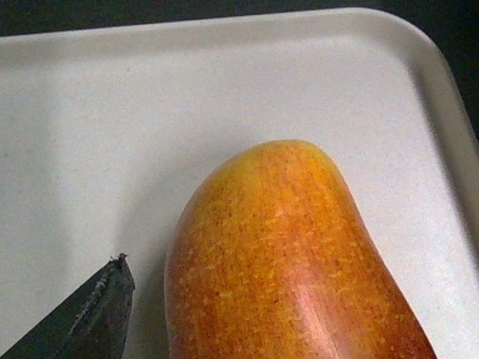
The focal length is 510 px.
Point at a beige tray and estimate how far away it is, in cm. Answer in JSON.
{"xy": [29, 143], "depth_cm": 17.3}
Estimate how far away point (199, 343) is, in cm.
10.2
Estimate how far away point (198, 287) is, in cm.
10.5
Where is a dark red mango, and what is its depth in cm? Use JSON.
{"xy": [305, 317], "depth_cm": 10.0}
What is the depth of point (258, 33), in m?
0.19
